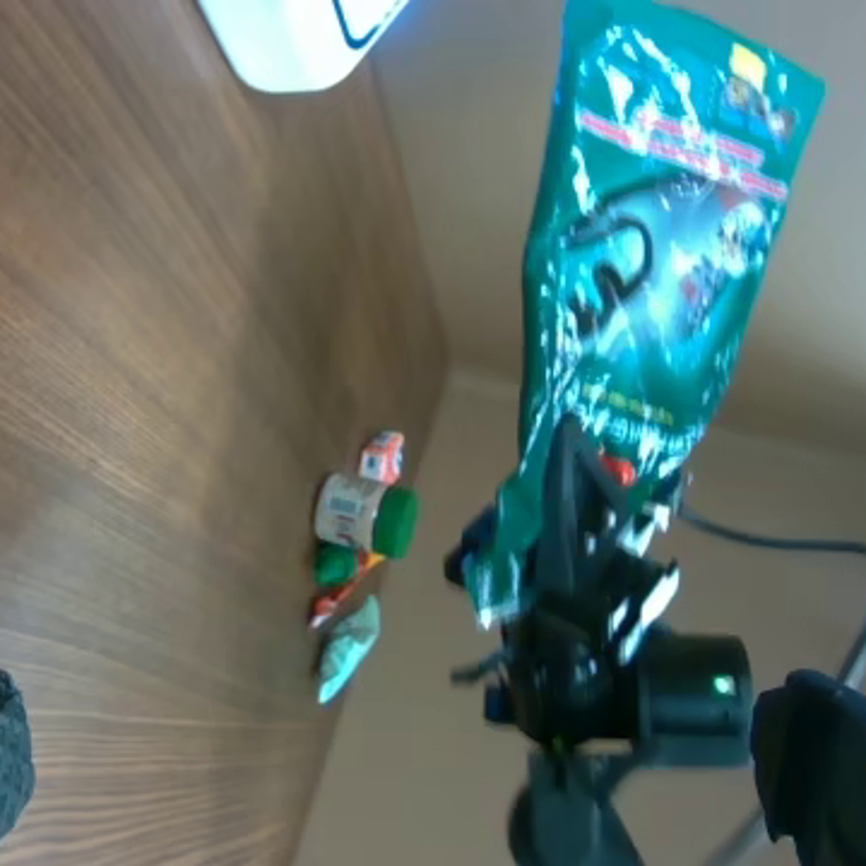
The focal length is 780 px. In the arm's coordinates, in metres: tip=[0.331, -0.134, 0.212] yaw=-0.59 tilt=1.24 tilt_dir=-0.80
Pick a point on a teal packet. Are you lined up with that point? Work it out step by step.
Teal packet: pixel (686, 107)
Where the gripper would land if lowered vertically: left of the picture
Error right in the picture ≈ 0.305 m
Error up in the picture ≈ -0.002 m
Picture right, in the arm's axes = (cos(yaw), sin(yaw)) = (cos(-0.59), sin(-0.59)) = (0.831, -0.556)
Picture up, in the arm's axes = (-sin(yaw), cos(yaw)) = (0.556, 0.831)
Move = error right × picture right + error up × picture up = 0.305 × (0.831, -0.556) + (-0.002) × (0.556, 0.831) = (0.252, -0.171) m
New position = tip + move = (0.331, -0.134) + (0.252, -0.171) = (0.583, -0.305) m
Length of the move = √(0.252² + (-0.171)²) = 0.305 m
Lined up (within 0.02 m)? 0.305 ≥ 0.02, so no
